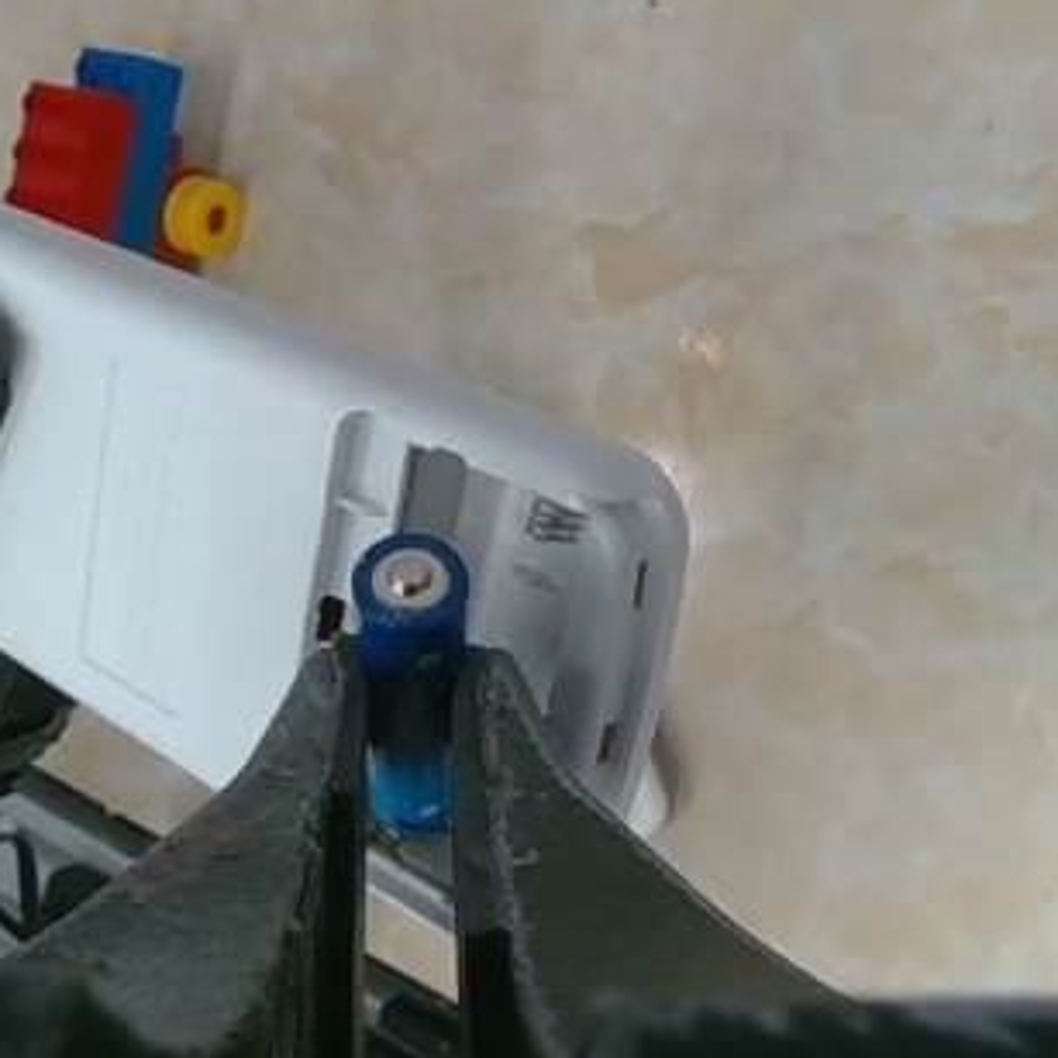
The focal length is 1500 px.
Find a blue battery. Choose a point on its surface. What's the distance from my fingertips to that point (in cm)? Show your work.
Where the fingertips would meet: at (419, 678), depth ~ 14.9 cm
Blue battery: at (411, 573), depth ~ 13.7 cm
Forward = object depth - fingertip depth = 13.7 - 14.9 = -1.2 cm
Right of the fingertips ~ 0.0 cm
Down from the fingertips ~ -1.1 cm
Distance = sqrt(forward**2 + right**2 + down**2) = sqrt((-1.2)**2 + 0.0**2 + (-1.1)**2) = 1.6 cm
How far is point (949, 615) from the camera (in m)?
0.400
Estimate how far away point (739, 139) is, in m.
0.434
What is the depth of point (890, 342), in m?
0.409
